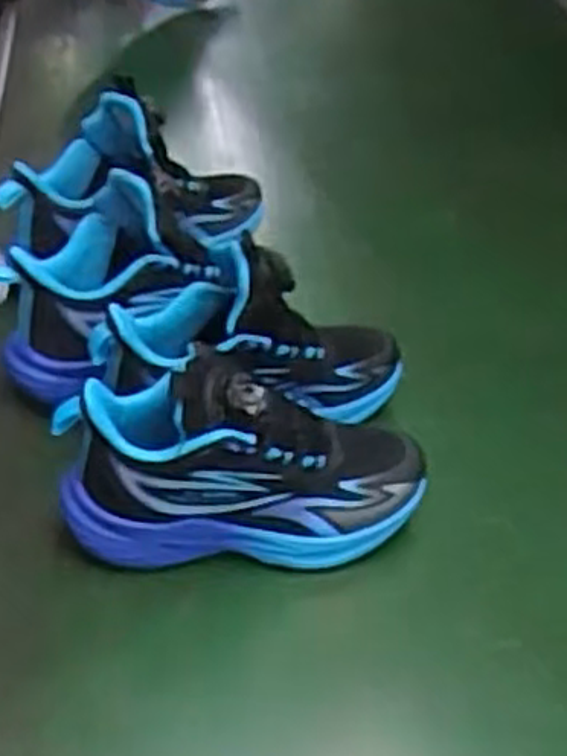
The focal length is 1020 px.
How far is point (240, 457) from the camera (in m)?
0.571
